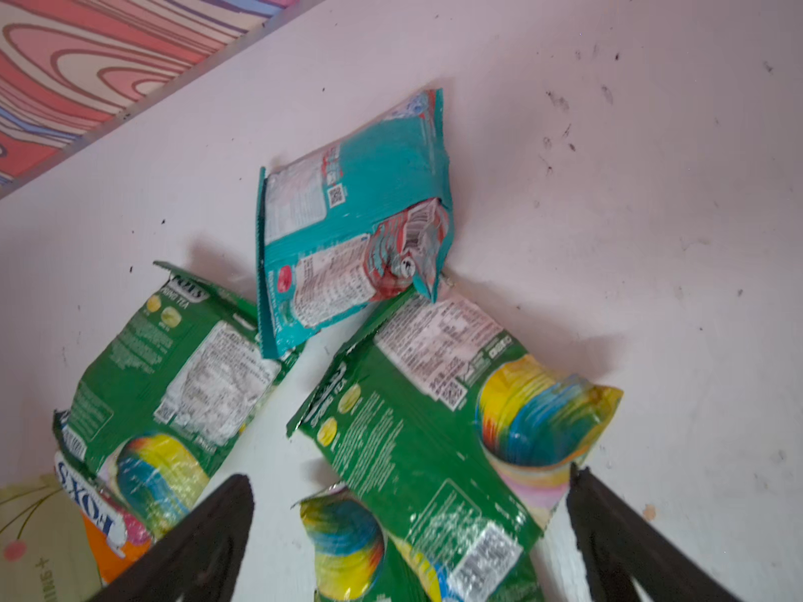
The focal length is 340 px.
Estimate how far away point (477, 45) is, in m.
0.231
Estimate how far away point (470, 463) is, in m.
0.163
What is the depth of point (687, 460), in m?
0.173
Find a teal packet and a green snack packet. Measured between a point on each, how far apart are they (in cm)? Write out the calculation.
Teal packet: at (355, 220), depth ≈ 21.4 cm
Green snack packet: at (174, 387), depth ≈ 23.7 cm
Offset across the image ≈ 16.7 cm
Depth offset = 23.7 - 21.4 = 2.3 cm
Straight-line distance = √(offset across the image² + depth offset²) = √(16.7² + 2.3²) = 16.9 cm
